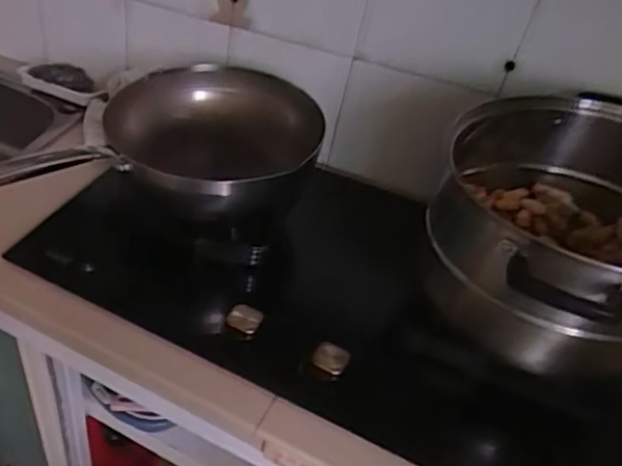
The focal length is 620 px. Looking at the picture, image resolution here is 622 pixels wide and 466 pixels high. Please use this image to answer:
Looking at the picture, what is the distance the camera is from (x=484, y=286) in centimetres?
71.7

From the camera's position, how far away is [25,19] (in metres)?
1.140

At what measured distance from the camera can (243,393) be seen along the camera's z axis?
70.0 cm

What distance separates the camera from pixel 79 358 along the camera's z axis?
0.753m

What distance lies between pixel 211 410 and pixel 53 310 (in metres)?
0.239

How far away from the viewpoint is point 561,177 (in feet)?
2.889

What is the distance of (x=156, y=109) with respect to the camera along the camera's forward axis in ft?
3.082

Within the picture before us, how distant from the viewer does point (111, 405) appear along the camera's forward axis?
2.910ft

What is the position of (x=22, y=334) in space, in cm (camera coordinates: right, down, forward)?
(-40.6, 14.1, 79.1)

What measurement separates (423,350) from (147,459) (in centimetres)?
79.8

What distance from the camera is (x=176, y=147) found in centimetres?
95.6

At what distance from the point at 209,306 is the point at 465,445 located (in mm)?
387

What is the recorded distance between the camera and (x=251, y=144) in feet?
3.094

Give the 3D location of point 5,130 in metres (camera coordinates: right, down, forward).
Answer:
(-0.600, -0.204, 1.138)

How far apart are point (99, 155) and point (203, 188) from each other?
135 millimetres

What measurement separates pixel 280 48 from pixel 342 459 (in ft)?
2.090

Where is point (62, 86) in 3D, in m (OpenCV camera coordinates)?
(-0.443, -0.258, 1.059)
